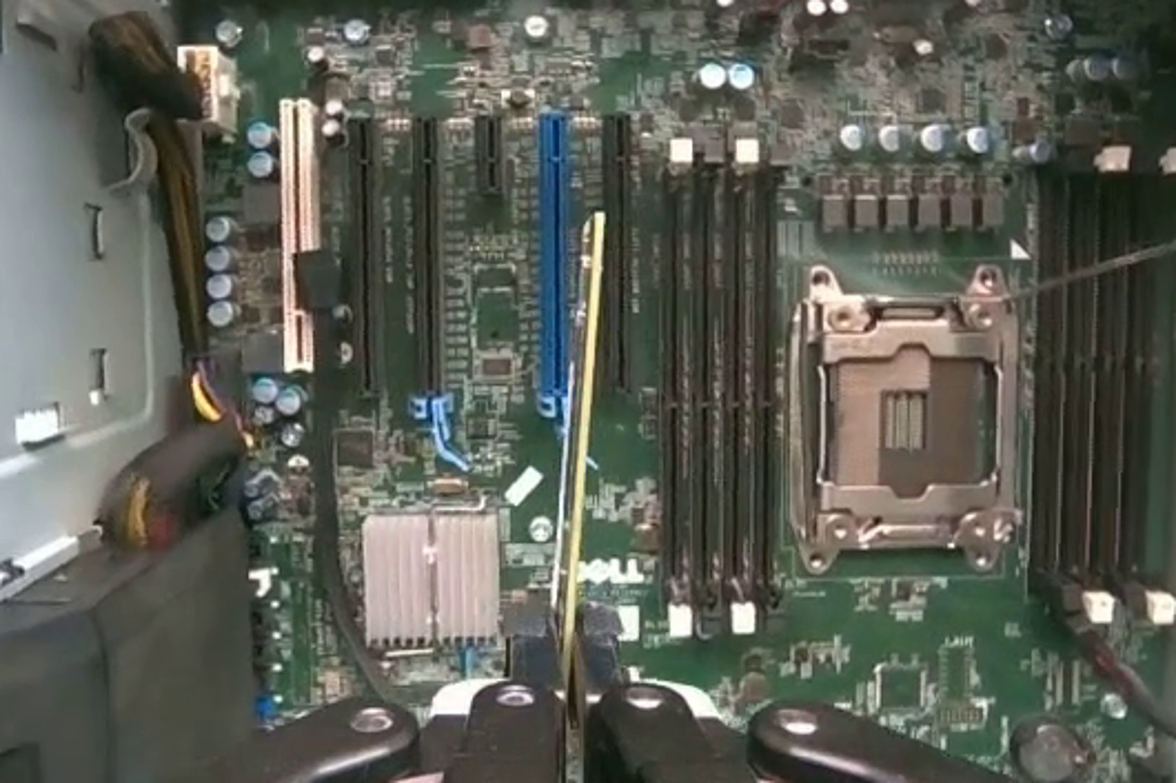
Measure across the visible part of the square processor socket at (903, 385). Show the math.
Physical size ≈ 8.3 cm
Opposite edges: (902, 297), (905, 547)
Apparent size = √((905 - 902)² + (547 - 297)²) = 250 px
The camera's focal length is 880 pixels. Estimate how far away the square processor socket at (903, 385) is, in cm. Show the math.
Distance from the camera = focal length · physical size / apparent size = 880 · 8.3 / 250 = 29.2 cm
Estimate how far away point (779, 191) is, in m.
0.29
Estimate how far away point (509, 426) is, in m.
0.29
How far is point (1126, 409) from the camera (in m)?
0.29
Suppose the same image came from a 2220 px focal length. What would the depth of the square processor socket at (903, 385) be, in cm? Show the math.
Distance from the camera = focal length · physical size / apparent size = 2220 · 8.3 / 250 = 73.7 cm
